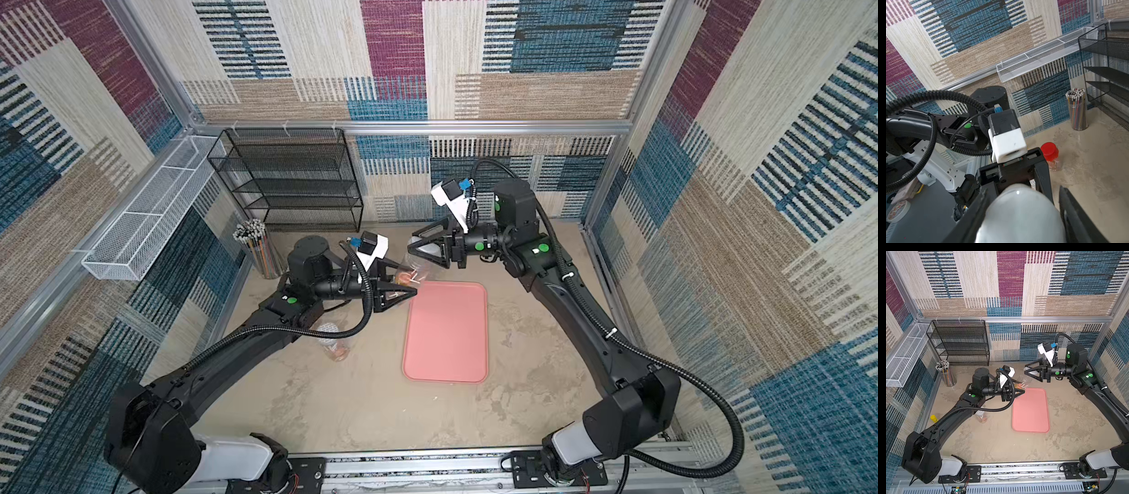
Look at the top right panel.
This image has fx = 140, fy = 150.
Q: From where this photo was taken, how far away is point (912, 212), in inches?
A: 29.0 inches.
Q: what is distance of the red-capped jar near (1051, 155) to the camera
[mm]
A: 499 millimeters.
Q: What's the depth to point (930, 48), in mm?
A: 611 millimeters.
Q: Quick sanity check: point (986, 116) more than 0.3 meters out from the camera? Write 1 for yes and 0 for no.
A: 0
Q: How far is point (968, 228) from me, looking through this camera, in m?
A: 0.066 meters.
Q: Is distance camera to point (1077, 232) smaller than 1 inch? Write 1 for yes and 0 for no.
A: 0
